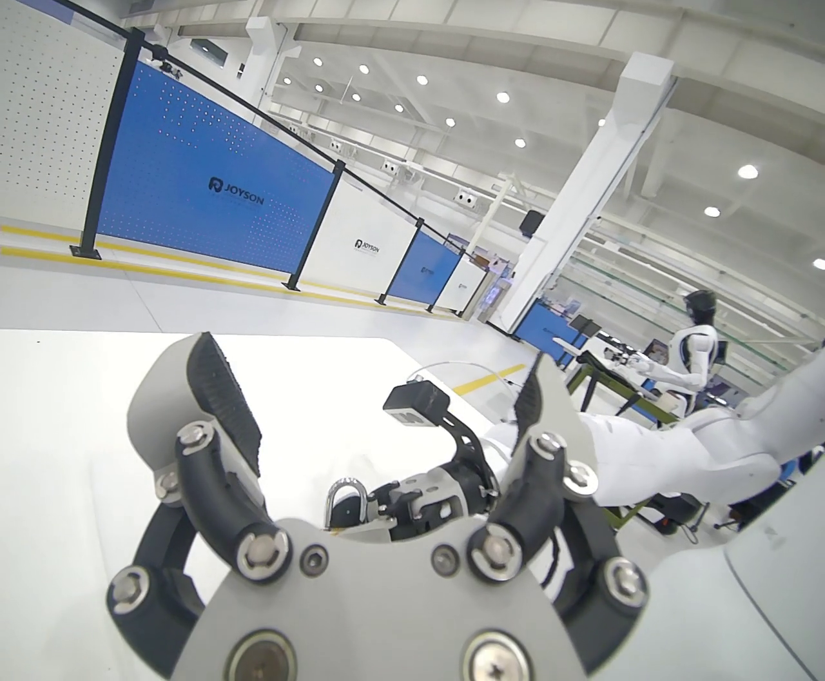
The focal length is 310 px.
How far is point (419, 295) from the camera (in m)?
4.552
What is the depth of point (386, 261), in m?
3.585
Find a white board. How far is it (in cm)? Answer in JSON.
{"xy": [362, 242], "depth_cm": 313.2}
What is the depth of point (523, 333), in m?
5.881
